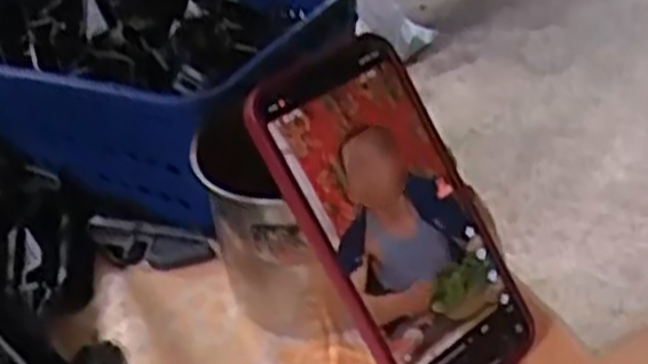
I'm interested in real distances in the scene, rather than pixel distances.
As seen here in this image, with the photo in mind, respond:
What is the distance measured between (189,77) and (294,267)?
0.367 feet

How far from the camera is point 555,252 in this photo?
4.676 feet

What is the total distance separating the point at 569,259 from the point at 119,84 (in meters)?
1.112

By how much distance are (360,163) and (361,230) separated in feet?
0.091

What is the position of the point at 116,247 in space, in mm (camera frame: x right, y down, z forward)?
(-108, 35, 484)

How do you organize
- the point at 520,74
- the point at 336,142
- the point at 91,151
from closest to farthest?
the point at 336,142, the point at 91,151, the point at 520,74

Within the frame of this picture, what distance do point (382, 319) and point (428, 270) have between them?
1.21 inches

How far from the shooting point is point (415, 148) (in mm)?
386

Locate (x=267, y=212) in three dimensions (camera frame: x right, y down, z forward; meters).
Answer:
(-0.024, 0.013, 0.390)

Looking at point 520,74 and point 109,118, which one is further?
point 520,74

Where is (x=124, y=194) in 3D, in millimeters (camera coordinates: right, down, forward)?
(-109, 7, 508)

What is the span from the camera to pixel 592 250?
1.463 meters

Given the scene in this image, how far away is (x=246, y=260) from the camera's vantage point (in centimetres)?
42.9

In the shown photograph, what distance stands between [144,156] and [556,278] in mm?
1040

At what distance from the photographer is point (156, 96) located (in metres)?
0.432

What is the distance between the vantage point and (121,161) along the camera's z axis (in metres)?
0.490

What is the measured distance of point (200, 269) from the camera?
478 millimetres

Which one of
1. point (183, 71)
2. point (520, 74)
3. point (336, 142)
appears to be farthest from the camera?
point (520, 74)

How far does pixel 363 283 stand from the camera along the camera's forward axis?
37.5cm

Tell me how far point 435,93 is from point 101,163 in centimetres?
99.3

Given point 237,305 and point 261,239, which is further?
point 237,305

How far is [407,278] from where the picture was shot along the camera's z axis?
0.387 meters

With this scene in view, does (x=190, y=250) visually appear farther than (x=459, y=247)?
Yes
